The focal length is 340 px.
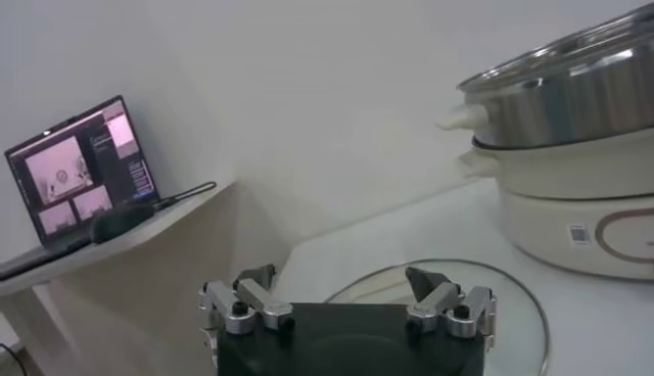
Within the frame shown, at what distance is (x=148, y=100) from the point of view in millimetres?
771

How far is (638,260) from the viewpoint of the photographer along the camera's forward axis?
29.2 centimetres

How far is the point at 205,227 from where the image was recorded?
2.672 ft

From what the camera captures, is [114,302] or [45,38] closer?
[45,38]

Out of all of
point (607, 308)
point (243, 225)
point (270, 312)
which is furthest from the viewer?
point (243, 225)

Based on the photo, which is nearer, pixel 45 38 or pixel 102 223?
pixel 102 223

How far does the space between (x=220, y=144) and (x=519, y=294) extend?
2.121 feet

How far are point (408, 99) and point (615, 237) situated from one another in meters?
0.46

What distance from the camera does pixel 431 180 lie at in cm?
71.8

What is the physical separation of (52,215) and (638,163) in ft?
3.71

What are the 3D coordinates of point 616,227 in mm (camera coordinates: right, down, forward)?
(255, 30, 294)

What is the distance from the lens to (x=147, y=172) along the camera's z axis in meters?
0.78

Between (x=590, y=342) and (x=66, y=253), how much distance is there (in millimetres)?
697

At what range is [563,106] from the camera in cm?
28.5

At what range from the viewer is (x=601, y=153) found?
0.28m

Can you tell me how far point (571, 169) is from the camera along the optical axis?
30.2 centimetres

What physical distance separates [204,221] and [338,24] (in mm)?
534

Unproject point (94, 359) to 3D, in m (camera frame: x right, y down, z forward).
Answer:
(-0.664, 0.471, 0.952)

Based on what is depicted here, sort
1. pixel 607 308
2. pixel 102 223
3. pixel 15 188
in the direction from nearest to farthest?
pixel 607 308
pixel 102 223
pixel 15 188

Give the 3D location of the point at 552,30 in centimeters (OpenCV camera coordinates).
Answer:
(42.2, -30.6, 62.6)

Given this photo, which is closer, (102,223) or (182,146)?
(102,223)

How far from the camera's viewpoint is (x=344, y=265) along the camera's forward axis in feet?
1.92

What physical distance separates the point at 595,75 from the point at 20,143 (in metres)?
1.16
